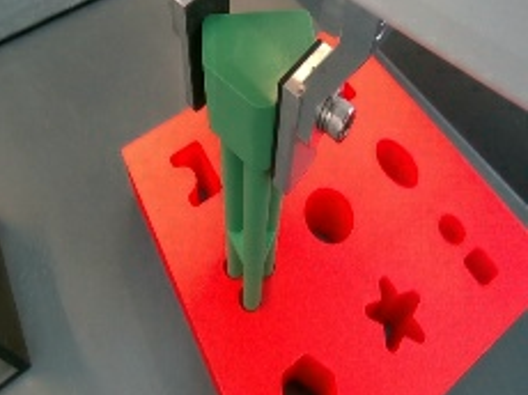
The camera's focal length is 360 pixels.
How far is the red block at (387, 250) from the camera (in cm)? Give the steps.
Real size: about 23.4 cm
Endpoints: (193, 333), (501, 202)
Size in the image = sqrt((501 - 193)^2 + (333 - 202)^2) = 335 px
Distance = focal length * real size / size in the image = 360 * 23.4 / 335 = 25.1 cm
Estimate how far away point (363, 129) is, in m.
0.289
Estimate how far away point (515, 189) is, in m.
0.321
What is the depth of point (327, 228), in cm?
29.2
